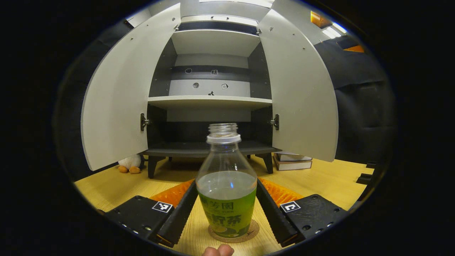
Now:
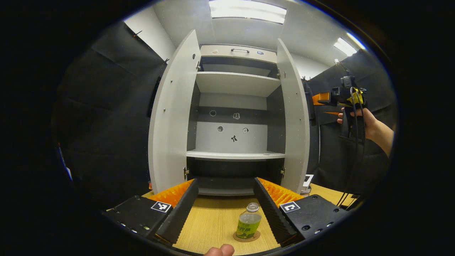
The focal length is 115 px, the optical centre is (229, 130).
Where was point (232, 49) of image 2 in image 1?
[212, 16]
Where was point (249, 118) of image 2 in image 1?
[229, 75]
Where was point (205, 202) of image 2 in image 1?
[178, 174]
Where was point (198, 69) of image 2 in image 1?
[176, 29]
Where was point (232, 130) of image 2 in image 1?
[209, 86]
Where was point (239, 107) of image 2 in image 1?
[218, 65]
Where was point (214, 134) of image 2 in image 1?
[189, 90]
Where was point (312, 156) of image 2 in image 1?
hidden
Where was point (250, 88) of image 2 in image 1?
[228, 45]
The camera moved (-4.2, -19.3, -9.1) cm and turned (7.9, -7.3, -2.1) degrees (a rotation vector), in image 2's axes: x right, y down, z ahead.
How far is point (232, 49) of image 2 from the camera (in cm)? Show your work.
Match in image 1: (212, 16)
Lens distortion: too large to triangulate
Depth ≈ 52.6 cm
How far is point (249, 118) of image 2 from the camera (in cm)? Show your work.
Match in image 1: (229, 75)
Lens distortion: too large to triangulate
Depth ≈ 74.9 cm
